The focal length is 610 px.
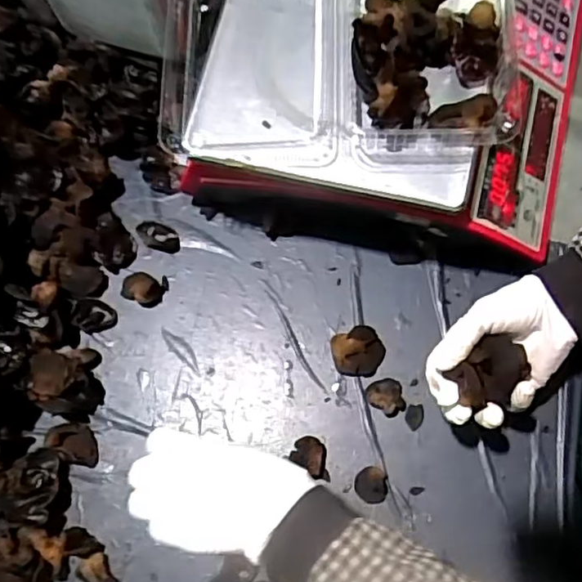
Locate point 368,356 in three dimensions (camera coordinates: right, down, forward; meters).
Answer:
(0.069, 0.059, 0.526)

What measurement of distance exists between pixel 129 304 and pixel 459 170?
0.313 meters

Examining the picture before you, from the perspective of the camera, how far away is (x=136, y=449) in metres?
0.528

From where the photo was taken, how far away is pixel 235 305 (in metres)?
0.560

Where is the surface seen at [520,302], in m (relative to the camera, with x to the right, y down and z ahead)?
(0.174, 0.009, 0.445)

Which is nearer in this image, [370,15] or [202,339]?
[370,15]

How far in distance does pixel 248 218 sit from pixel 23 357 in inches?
8.99

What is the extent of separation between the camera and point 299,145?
483mm

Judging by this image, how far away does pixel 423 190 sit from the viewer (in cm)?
47.2

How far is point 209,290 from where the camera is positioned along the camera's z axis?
567mm

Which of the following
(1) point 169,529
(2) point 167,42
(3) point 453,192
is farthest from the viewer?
(2) point 167,42

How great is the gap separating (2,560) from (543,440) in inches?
17.83

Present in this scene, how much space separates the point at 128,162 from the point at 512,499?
471 mm

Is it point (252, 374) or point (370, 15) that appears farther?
point (252, 374)

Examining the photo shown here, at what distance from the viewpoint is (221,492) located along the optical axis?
0.416 meters

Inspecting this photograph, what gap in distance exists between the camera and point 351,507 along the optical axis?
1.606 ft

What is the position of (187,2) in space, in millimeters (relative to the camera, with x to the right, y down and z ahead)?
(-83, -238, 548)

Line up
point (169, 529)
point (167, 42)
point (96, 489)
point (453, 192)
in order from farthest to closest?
point (167, 42) → point (96, 489) → point (453, 192) → point (169, 529)

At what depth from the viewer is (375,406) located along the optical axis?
0.513 metres

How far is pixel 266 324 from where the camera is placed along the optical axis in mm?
549

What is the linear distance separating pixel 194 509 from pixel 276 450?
108 millimetres

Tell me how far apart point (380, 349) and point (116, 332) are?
0.238 m

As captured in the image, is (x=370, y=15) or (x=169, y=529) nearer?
(x=169, y=529)
